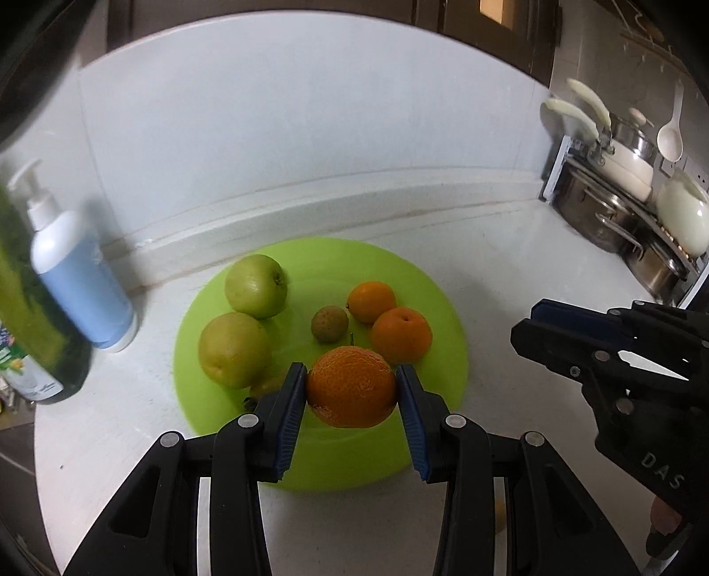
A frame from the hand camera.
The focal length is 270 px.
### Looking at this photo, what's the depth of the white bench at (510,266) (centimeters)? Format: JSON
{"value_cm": 29.3}

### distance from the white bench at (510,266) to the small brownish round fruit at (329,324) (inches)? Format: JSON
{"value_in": 9.5}

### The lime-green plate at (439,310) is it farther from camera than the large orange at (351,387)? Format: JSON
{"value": true}

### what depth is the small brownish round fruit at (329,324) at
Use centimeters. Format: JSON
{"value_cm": 19.3}

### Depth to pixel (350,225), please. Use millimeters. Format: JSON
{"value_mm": 317}

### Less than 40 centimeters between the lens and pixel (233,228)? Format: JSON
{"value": true}

